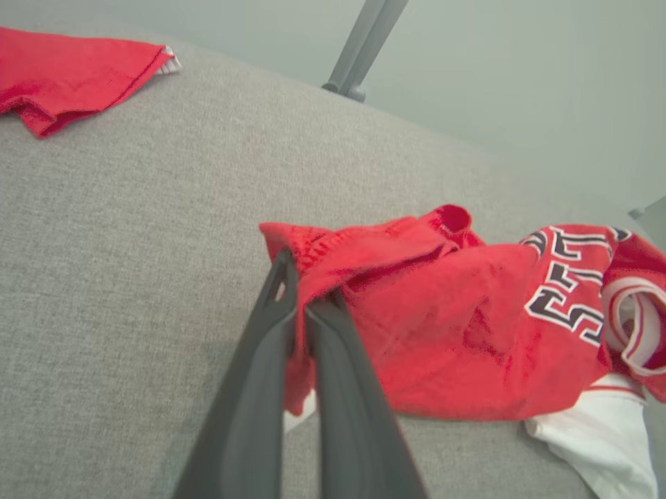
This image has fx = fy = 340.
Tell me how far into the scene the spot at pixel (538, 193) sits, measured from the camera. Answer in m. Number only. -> 0.455
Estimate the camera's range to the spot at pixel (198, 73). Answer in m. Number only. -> 0.289
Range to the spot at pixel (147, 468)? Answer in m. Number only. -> 0.138
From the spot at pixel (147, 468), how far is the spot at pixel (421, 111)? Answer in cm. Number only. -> 78.0
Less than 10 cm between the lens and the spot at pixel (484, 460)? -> No
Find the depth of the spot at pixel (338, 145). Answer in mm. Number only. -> 312
